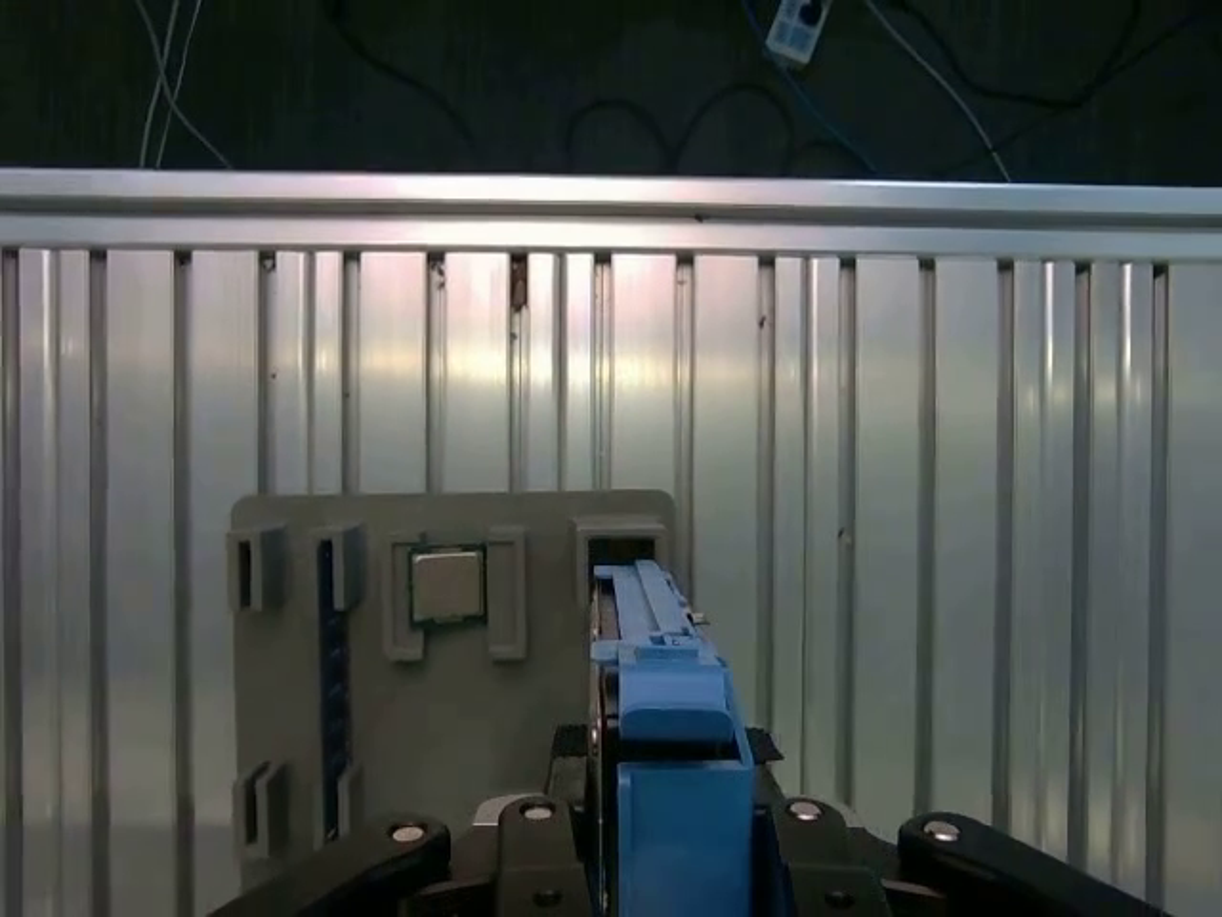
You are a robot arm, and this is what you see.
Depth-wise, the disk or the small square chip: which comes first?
the disk

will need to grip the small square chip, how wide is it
0.033 m

